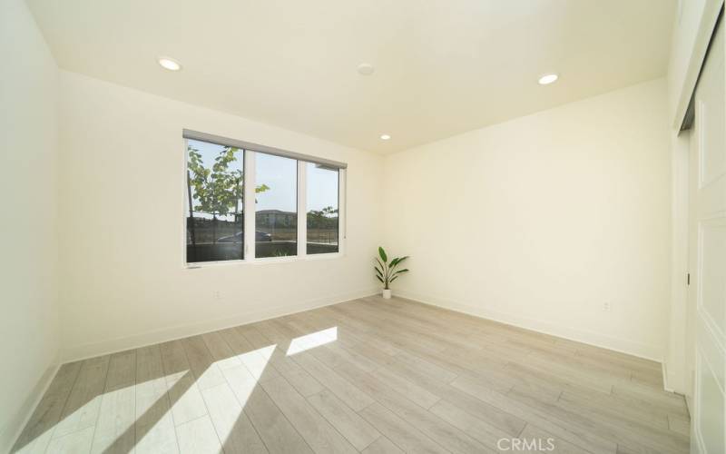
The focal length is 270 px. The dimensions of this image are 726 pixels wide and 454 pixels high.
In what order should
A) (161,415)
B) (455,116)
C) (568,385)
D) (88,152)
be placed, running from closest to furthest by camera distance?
(161,415)
(568,385)
(88,152)
(455,116)

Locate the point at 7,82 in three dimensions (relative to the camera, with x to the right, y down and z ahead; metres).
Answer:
(-2.02, -0.82, 1.53)

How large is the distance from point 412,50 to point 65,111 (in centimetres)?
311

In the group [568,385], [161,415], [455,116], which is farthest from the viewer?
[455,116]

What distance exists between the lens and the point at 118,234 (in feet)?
8.65

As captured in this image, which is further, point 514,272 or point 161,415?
point 514,272

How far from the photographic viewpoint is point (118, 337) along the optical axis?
8.57 ft

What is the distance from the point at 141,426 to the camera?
64.9 inches

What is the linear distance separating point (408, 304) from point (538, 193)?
2438 millimetres

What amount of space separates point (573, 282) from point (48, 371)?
192 inches

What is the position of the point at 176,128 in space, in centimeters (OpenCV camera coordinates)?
(-205, -108, 295)

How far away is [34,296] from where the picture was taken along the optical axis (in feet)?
6.21

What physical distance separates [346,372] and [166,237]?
7.72 feet

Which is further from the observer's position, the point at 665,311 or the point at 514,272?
the point at 514,272

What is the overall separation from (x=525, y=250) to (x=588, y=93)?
1.78 m

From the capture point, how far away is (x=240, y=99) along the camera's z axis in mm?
2939

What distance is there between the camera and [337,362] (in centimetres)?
244

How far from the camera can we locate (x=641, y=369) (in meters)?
2.33

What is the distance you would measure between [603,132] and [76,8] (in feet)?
14.7

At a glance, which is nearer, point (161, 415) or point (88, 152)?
point (161, 415)

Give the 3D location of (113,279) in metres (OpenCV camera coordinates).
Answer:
(-2.42, 0.51, 2.61)

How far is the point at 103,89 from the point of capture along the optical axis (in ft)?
8.46

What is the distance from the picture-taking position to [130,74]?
2455 mm
